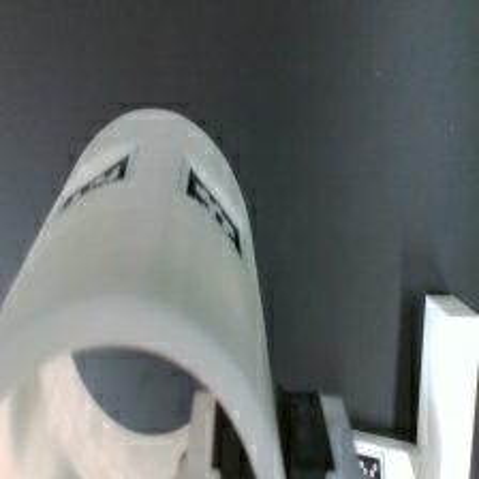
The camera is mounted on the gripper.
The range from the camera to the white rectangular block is 22.2 cm.
